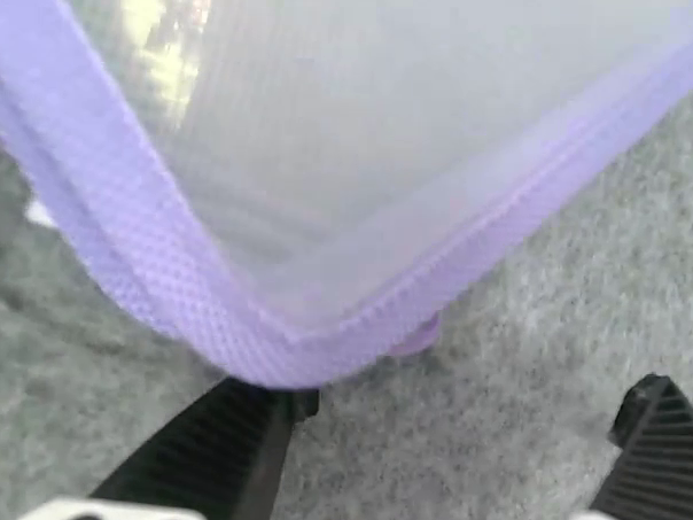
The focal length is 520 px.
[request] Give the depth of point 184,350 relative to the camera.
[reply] Approximately 11.3cm.
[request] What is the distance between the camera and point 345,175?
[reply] Somewhere near 12.5cm.
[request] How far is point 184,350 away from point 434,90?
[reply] About 9.0cm.
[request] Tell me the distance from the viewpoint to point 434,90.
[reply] Looks like 13.6cm.
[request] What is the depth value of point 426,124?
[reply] Around 13.6cm.
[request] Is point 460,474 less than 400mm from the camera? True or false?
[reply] true
